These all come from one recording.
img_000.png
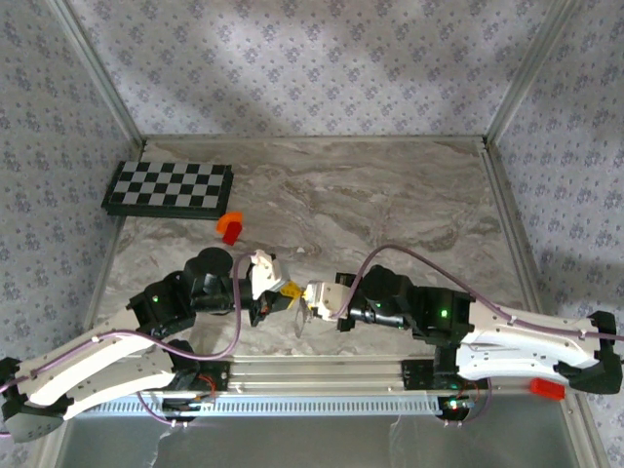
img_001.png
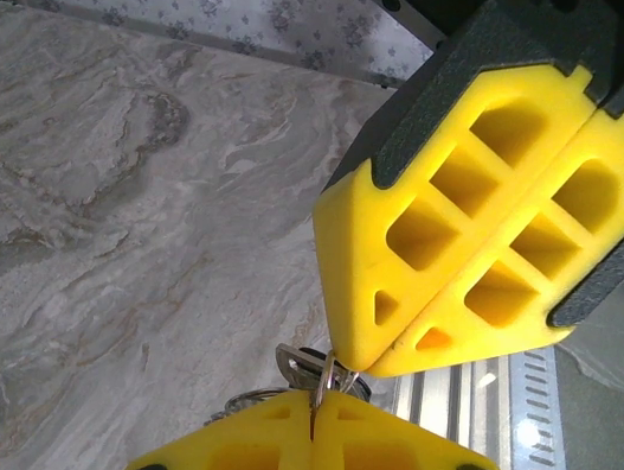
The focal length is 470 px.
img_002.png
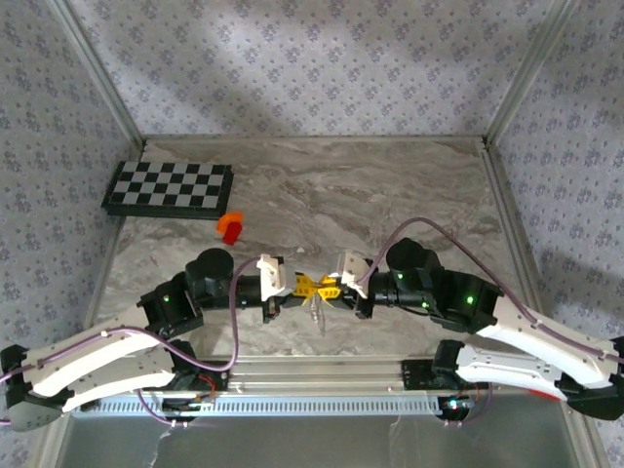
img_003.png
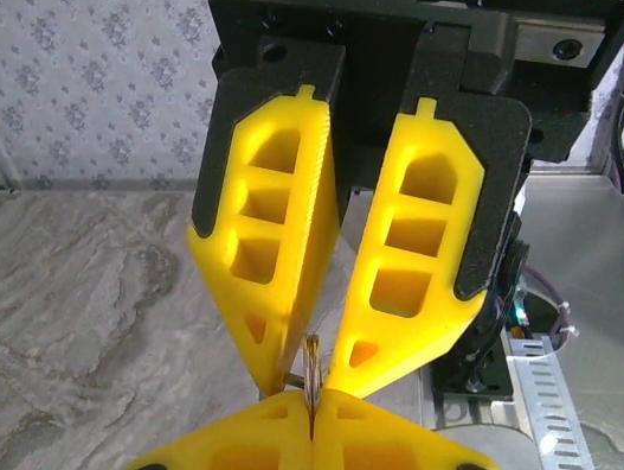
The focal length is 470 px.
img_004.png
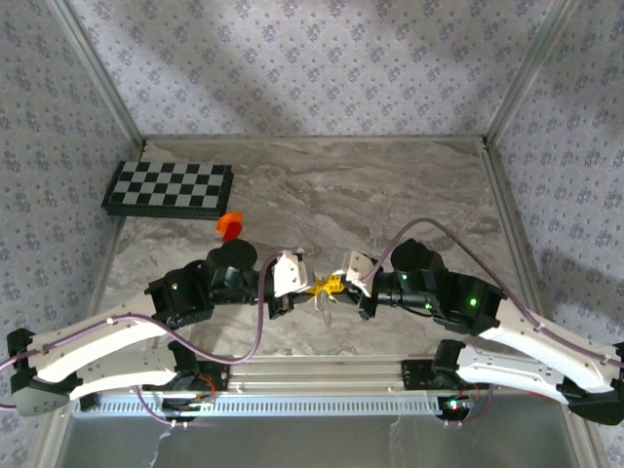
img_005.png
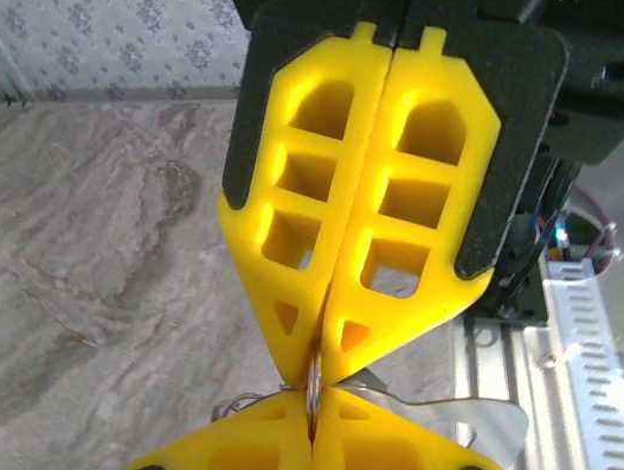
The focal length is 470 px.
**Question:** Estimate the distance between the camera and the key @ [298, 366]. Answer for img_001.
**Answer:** 10.0 centimeters.

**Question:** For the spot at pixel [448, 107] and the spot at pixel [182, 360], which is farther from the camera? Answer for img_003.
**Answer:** The spot at pixel [182, 360].

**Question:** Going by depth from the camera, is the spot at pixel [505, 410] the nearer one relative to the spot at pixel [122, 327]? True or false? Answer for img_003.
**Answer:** True.

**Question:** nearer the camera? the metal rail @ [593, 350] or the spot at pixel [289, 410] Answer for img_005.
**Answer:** The spot at pixel [289, 410].

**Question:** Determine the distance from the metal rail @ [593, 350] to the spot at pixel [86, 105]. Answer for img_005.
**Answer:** 73.4 centimeters.

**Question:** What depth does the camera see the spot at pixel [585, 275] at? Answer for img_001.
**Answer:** 8.5 centimeters.

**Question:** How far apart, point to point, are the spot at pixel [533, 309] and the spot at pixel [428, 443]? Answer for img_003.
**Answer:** 48.3 centimeters.

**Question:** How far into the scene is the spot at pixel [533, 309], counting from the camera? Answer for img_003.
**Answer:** 49.7 centimeters.

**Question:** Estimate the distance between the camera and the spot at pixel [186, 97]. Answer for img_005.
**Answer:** 78.4 centimeters.

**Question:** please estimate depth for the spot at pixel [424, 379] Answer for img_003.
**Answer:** 43.5 centimeters.

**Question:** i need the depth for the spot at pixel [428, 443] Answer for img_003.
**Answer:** 6.9 centimeters.

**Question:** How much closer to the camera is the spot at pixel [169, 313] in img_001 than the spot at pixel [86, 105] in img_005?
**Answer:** 33.2 centimeters.

